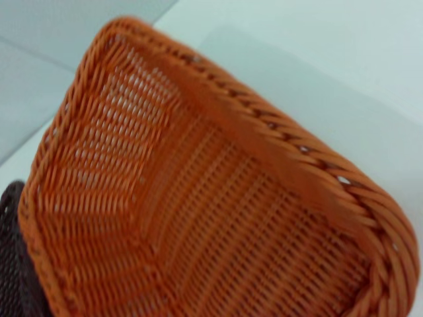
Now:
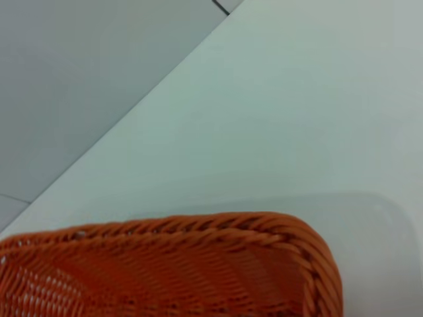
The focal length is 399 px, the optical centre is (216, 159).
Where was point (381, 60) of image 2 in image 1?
out of view
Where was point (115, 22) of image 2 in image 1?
out of view
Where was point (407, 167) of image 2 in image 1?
out of view
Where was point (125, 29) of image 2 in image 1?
out of view
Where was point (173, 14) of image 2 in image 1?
out of view
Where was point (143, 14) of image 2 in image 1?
out of view
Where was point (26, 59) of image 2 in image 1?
out of view
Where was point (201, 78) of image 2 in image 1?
out of view
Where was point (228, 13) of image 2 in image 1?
out of view
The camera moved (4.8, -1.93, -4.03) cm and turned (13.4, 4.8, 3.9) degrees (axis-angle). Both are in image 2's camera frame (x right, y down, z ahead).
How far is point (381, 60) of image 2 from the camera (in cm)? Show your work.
Same point in image 1: out of view, so can't triangulate
Depth by eye ~ 31.6 cm
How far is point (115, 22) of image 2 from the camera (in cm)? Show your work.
Same point in image 1: out of view, so can't triangulate
Depth by eye ~ 42.2 cm
